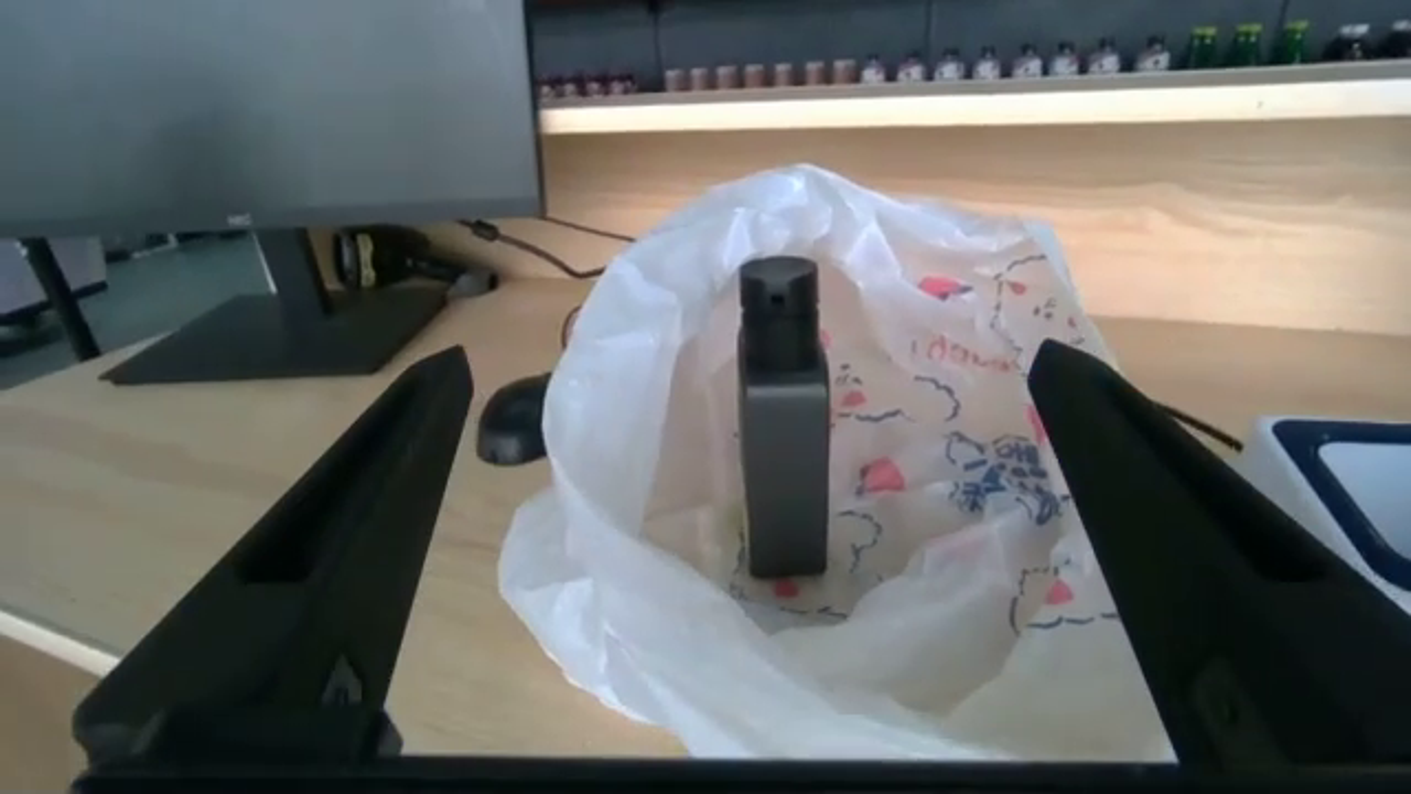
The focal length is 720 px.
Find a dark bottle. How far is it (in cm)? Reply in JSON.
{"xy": [785, 442], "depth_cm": 28.8}
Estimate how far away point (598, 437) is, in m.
0.199
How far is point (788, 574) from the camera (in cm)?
31.9
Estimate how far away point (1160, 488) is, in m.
0.090
